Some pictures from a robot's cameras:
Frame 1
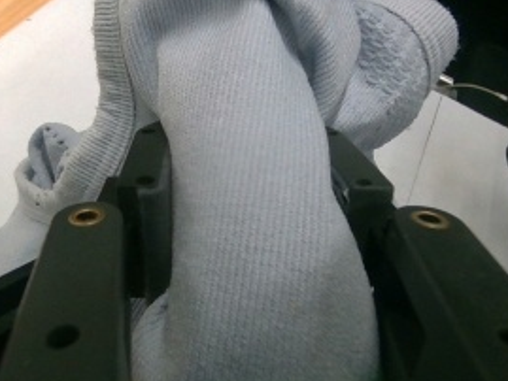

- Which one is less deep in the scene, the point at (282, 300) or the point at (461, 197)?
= point at (282, 300)
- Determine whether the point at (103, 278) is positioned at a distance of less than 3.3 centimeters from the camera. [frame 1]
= no
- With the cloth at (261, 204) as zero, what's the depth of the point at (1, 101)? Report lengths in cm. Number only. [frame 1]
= 23.4
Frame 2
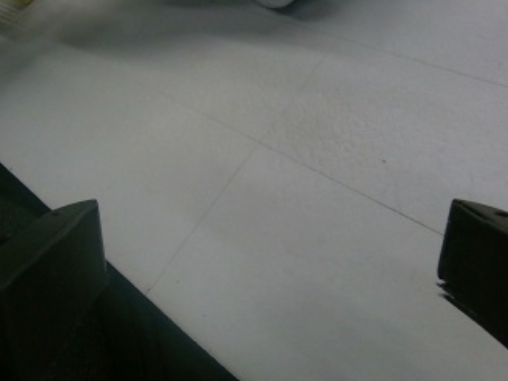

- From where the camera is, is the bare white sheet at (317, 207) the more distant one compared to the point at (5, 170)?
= no
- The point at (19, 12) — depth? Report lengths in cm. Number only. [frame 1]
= 39.1
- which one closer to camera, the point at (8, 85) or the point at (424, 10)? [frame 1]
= point at (424, 10)
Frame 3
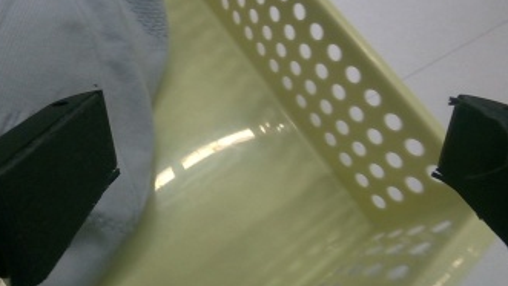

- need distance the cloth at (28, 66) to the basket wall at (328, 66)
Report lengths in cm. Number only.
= 13.7
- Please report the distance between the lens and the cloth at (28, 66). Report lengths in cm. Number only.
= 12.9
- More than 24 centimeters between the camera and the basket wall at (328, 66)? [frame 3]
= no
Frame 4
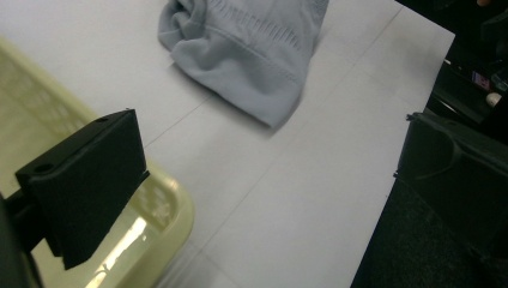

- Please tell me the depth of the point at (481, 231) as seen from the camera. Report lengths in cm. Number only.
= 6.3
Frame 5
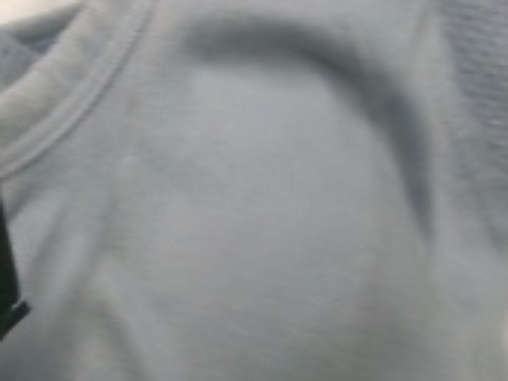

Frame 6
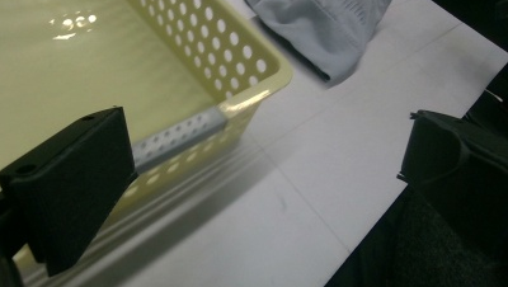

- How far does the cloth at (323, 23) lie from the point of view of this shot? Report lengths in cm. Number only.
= 30.8
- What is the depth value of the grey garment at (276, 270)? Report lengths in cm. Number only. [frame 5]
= 11.8
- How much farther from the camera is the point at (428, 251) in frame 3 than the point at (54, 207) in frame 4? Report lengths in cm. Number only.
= 7.1
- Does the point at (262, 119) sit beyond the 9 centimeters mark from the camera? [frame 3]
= yes
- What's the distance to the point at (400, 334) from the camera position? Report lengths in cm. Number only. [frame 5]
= 11.9
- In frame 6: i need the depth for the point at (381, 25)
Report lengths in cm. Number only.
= 43.2
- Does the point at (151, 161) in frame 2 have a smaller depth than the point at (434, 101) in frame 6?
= yes
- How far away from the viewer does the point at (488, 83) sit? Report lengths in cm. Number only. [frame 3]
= 27.7
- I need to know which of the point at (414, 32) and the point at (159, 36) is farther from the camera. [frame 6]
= point at (414, 32)
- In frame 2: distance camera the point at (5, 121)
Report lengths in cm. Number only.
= 27.2
